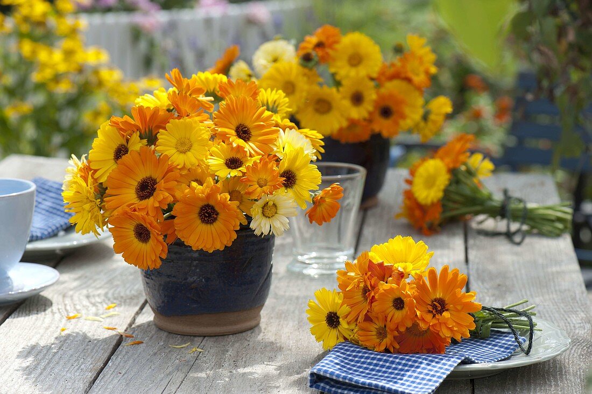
Operator: The blue ceramic pot located at [212, 286] width?
a) 6.2 cm
b) 12.9 cm
c) 18.5 cm
d) 8.9 cm
Robot: b)
Operator: how wide would u say the orange calendula flower located at [445, 303] is
a) 4.1 cm
b) 7.1 cm
Robot: b)
Operator: Tell me the distance between the bouquet of calendula located at [195, 170] and the gingham cloth located at [48, 210].
a) 213.9 cm
b) 127.3 cm
c) 75.8 cm
d) 45.1 cm
Robot: d)
Operator: Ignore everything else; how wide is the bouquet of calendula located at [195, 170]?
a) 40.3 cm
b) 24.3 cm
Robot: b)
Operator: I'm wondering whether the clear glass tumbler is less wide than 10 cm.
a) Yes
b) No
Robot: a)
Operator: how long is the thing, the clear glass tumbler
a) 3.6 cm
b) 14.3 cm
c) 7.2 cm
Robot: b)
